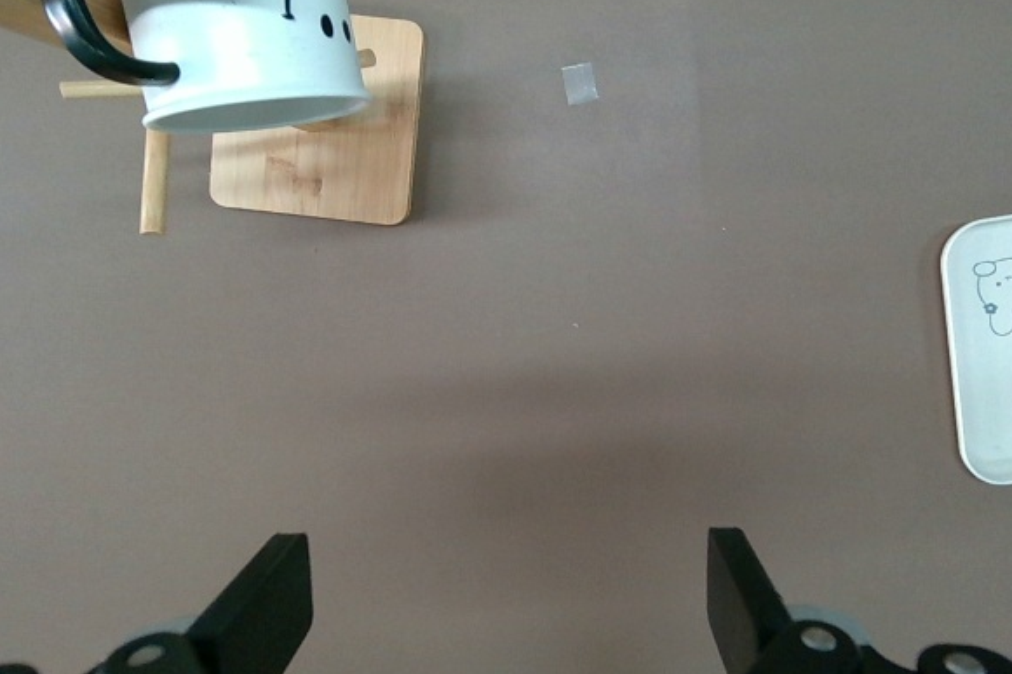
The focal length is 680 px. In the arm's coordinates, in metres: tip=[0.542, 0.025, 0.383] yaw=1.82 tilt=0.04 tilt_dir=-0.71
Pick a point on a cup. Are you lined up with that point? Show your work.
Cup: pixel (239, 23)
Going straight down, the gripper lands at: (561, 313)
Gap right in the picture: about -0.111 m
Gap up in the picture: about 0.156 m
Picture right, in the arm's axes = (cos(yaw), sin(yaw)) = (cos(1.82), sin(1.82)) = (-0.247, 0.969)
Picture up, in the arm's axes = (-sin(yaw), cos(yaw)) = (-0.969, -0.247)
Move = gap right * picture right + gap up * picture up = -0.111 * (-0.247, 0.969) + 0.156 * (-0.969, -0.247) = (-0.124, -0.146) m
Target = tip + move = (0.542, 0.025) + (-0.124, -0.146) = (0.418, -0.121) m
Length of the move = sqrt((-0.124)^2 + (-0.146)^2) = 0.192 m
Lined up (within 0.02 m)? 0.192 >= 0.02, so no
